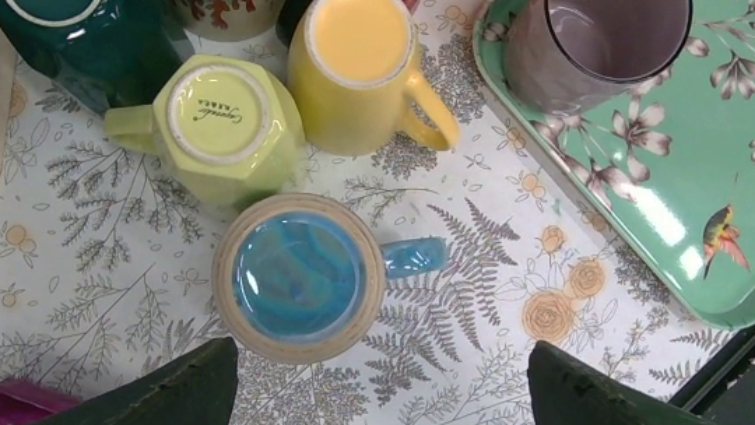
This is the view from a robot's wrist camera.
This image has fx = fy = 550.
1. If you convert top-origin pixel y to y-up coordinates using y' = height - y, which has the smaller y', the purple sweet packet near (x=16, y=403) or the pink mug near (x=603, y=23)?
The purple sweet packet.
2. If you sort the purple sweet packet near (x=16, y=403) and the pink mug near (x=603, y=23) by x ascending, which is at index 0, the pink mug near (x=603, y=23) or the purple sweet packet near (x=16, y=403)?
The purple sweet packet.
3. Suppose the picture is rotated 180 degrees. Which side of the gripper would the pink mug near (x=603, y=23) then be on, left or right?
Left.
